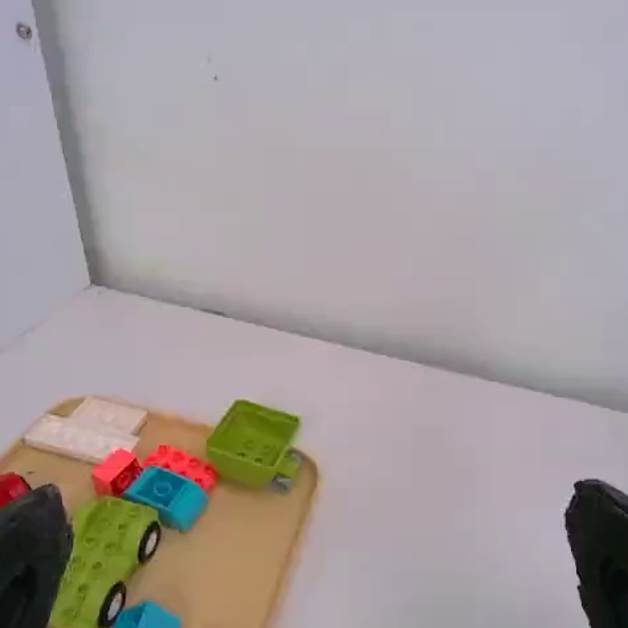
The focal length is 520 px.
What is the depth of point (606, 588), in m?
0.08
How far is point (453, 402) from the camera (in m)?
0.55
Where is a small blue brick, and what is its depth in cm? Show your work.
Pixel: (160, 489)
Endpoints: (140, 476), (198, 516)
Span in pixels = √((198 - 140)² + (516 - 476)²) = 70 px
Actual span ≈ 5.7 cm
Distance = focal length × actual span / span in pixels = 520 × 5.7 / 70 = 42.3 cm
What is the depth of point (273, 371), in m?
0.58
